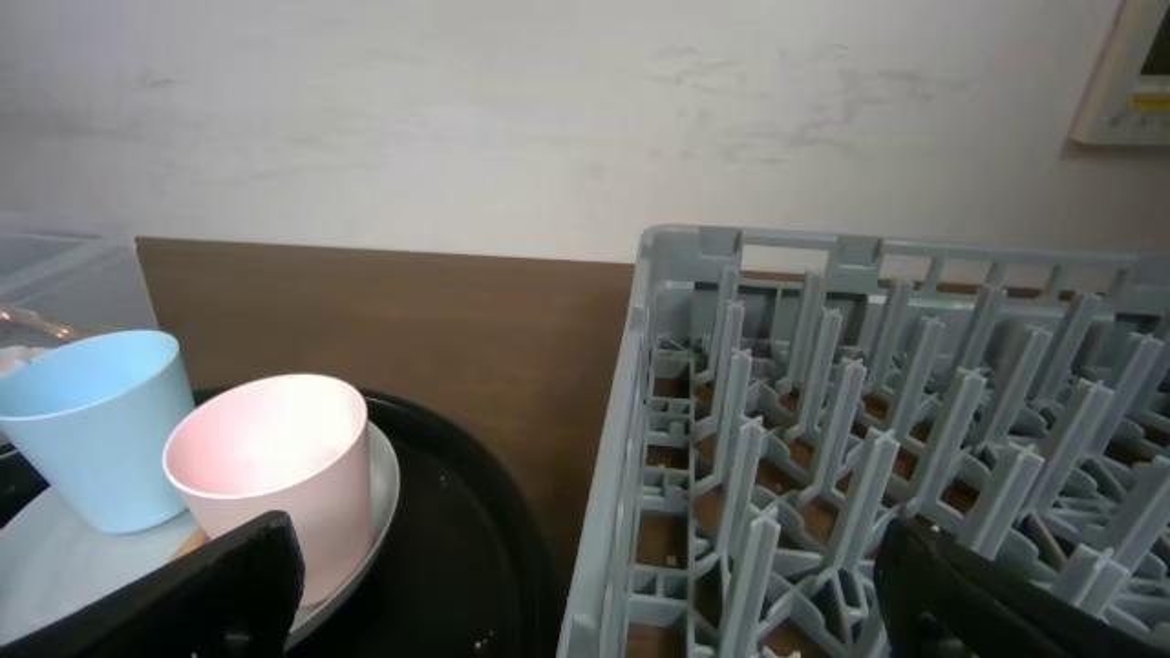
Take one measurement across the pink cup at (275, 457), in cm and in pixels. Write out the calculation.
Actual span ~ 9.0 cm
Edge pixels: (203, 405), (372, 528)
Apparent span = sqrt((372 - 203)**2 + (528 - 405)**2) = 209 px
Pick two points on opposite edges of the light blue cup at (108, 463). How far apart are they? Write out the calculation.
Actual span ~ 9.8 cm
Edge pixels: (78, 343), (125, 531)
Apparent span = sqrt((125 - 78)**2 + (531 - 343)**2) = 194 px
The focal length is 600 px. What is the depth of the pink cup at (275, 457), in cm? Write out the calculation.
Distance from the camera = focal length * actual span / apparent span = 600 * 9.0 / 209 = 25.8 cm
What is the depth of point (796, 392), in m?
0.41
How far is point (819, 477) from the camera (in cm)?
31.8
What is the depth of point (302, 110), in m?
0.59
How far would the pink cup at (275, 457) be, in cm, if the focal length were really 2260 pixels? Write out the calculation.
Distance from the camera = focal length * actual span / apparent span = 2260 * 9.0 / 209 = 97.3 cm
